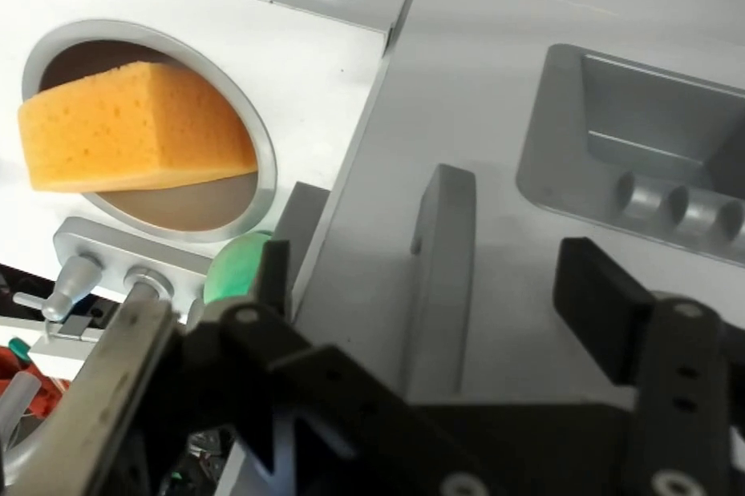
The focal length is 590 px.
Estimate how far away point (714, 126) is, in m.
0.29
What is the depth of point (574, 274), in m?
0.16
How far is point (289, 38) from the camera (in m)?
0.28
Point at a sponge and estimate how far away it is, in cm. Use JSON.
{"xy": [135, 128], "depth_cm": 29.2}
